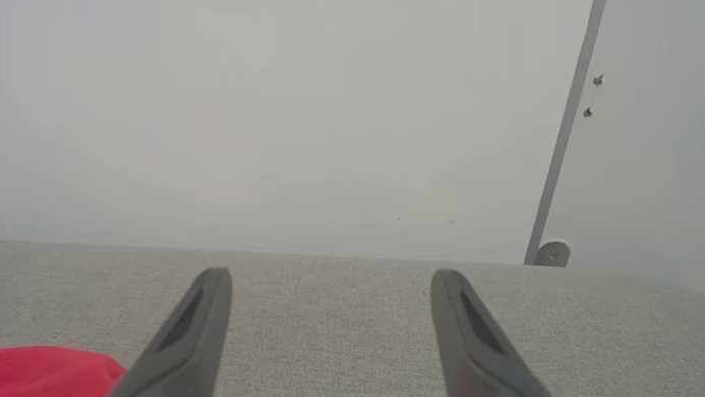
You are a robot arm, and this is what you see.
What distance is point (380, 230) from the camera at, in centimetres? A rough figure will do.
62cm
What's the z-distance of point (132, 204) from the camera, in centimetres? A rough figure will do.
61cm
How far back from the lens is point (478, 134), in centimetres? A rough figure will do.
57cm
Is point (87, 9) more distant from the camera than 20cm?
yep
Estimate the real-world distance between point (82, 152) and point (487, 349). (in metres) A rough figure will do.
0.60m
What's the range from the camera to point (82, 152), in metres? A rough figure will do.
0.58m
